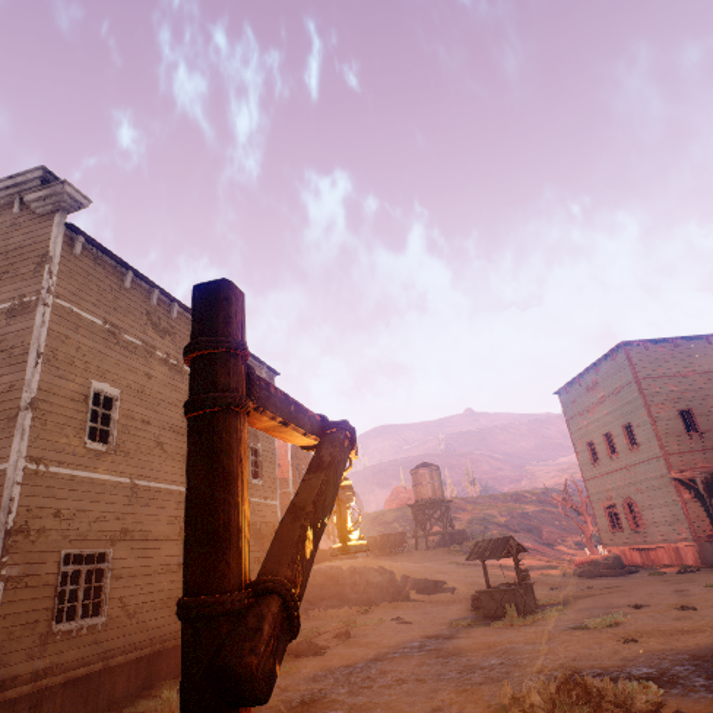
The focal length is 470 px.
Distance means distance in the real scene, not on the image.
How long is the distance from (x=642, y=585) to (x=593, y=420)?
12.7 meters

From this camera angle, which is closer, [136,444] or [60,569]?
[60,569]

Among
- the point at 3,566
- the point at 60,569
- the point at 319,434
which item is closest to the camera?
the point at 319,434

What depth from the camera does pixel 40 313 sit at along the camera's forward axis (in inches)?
447

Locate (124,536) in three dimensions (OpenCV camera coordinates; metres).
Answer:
(-5.79, 4.56, 12.23)

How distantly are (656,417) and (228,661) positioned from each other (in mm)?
26786

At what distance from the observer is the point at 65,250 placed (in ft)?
40.7

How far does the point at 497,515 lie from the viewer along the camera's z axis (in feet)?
161

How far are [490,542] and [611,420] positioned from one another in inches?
565

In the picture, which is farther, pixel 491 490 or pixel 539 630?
pixel 491 490

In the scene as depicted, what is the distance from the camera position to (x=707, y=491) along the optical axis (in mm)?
19639

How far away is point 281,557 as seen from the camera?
1.66 metres

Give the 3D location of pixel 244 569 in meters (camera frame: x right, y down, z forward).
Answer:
(-0.35, 0.69, 1.54)

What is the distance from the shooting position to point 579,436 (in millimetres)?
29605

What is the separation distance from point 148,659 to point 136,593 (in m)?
1.71

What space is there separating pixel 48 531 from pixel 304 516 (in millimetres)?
10986

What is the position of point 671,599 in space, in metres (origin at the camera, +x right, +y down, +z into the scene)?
(8.93, 6.90, 12.73)

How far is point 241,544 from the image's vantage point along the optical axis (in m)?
1.55

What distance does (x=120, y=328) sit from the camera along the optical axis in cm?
1372

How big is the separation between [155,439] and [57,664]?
18.6ft

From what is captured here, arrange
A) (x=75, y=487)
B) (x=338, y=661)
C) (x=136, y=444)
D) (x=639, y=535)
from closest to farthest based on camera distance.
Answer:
(x=75, y=487)
(x=338, y=661)
(x=136, y=444)
(x=639, y=535)

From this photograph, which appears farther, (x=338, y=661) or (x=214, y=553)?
(x=338, y=661)

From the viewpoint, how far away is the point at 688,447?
2231 cm
